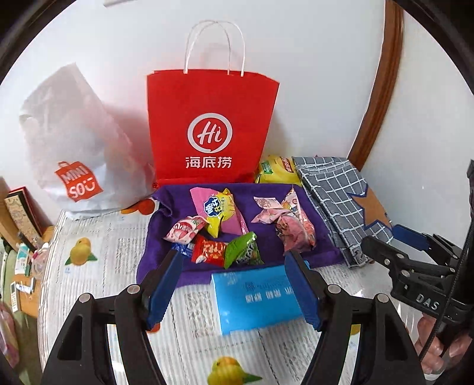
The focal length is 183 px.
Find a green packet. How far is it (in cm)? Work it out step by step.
Position in the image: (241, 252)
Edges: (225, 253), (257, 246)
Size in the image = √((257 − 225)² + (253 − 246)²) = 33 px
Actual size ≈ 5.2 cm
Distance = focal length × actual size ÷ size in the image = 183 × 5.2 ÷ 33 = 28.8 cm
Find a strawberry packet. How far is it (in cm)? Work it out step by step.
Position in the image: (183, 229)
Edges: (174, 243), (197, 215)
Size in the image = √((197 − 174)² + (243 − 215)²) = 36 px
Actual size ≈ 6.4 cm
Distance = focal length × actual size ÷ size in the image = 183 × 6.4 ÷ 36 = 32.5 cm
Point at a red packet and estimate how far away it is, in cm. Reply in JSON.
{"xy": [209, 252], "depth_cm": 28.8}
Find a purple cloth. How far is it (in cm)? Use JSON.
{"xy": [268, 241], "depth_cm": 35.1}
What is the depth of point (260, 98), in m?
0.282
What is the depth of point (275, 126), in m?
0.468
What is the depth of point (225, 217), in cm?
31.8
